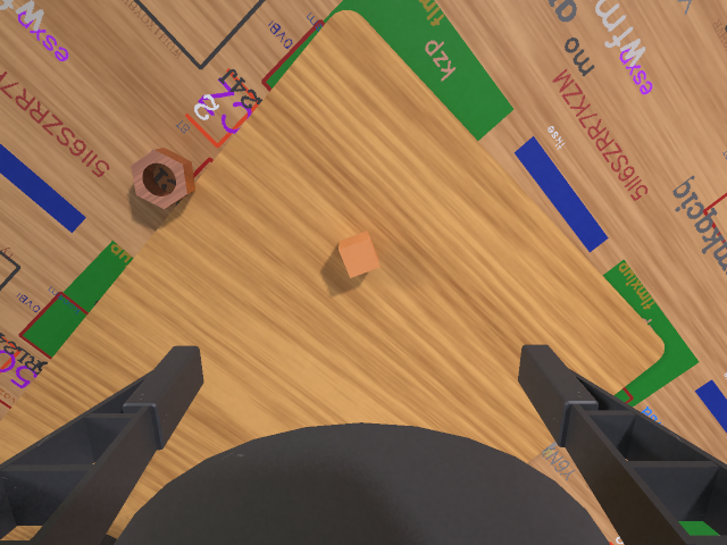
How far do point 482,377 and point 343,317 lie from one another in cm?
9.9

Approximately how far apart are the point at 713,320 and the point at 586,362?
8.3 cm

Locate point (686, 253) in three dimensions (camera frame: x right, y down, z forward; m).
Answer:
(0.193, -0.011, 0.265)

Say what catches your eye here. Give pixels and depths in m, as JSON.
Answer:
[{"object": "cube", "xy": [358, 254], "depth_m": 0.237}, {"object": "nut", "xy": [149, 183], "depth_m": 0.230}]

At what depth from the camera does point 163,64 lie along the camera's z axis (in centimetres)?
22.1

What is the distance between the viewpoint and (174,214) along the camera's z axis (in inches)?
9.56

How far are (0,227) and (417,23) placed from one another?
24.8cm

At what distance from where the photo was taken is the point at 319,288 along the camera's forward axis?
261 mm

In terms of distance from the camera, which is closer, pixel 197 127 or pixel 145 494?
pixel 197 127

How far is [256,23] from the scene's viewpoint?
21.6 centimetres

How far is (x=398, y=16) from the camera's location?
21.7cm

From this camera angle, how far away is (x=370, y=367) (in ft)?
0.918

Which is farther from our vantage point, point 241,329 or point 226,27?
point 241,329

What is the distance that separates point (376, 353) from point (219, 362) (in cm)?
9.7

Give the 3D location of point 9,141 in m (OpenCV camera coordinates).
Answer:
(-0.183, -0.068, 0.230)

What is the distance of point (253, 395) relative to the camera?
284mm

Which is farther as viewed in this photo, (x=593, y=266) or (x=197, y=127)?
(x=593, y=266)

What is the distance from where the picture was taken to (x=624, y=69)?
9.03 inches
